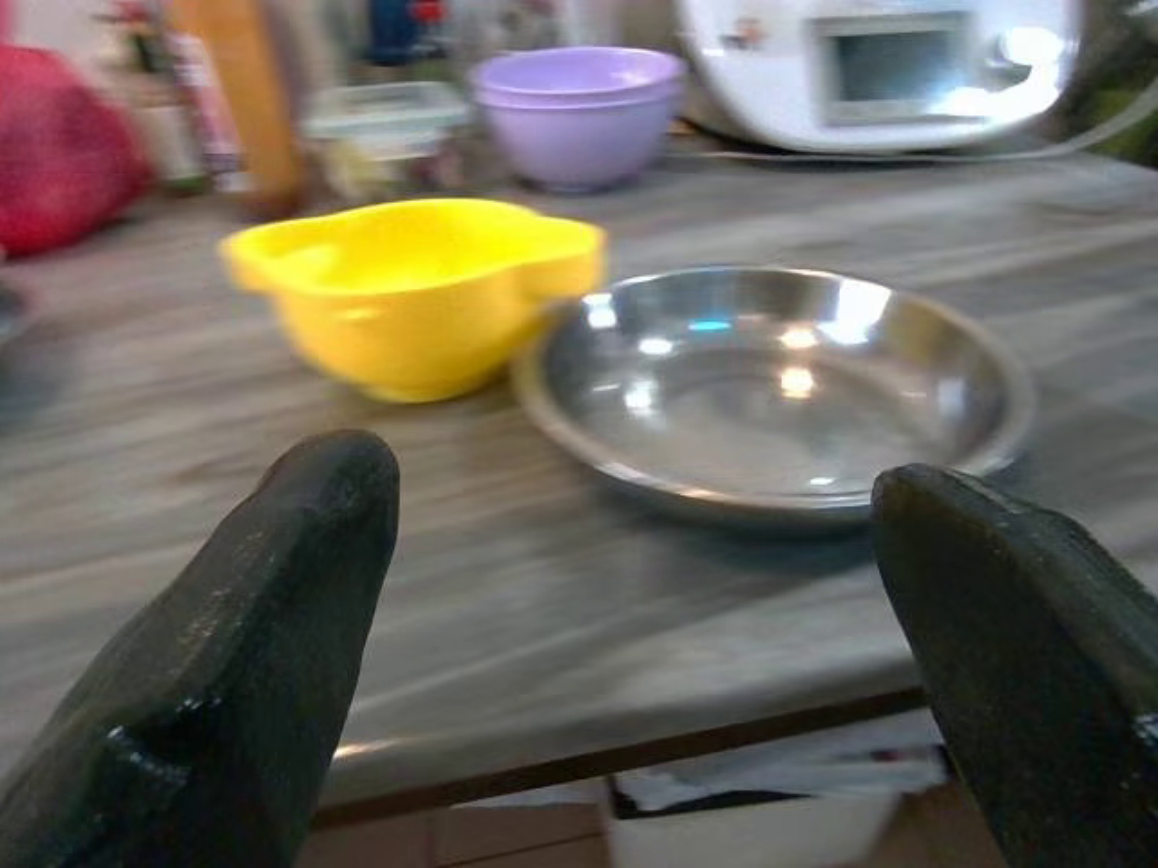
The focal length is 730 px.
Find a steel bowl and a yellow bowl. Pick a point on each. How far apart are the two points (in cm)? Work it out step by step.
Steel bowl: at (742, 396), depth: about 27.4 cm
Yellow bowl: at (408, 299), depth: about 23.9 cm
Offset in the image plane: about 12.1 cm
Depth offset = 27.4 - 23.9 = 3.5 cm
Straight-line distance = sqrt(offset in the image plane^2 + depth offset^2) = sqrt(12.1^2 + 3.5^2) = 12.6 cm
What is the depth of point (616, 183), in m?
0.517
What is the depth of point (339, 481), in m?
0.083
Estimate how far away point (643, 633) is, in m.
0.189
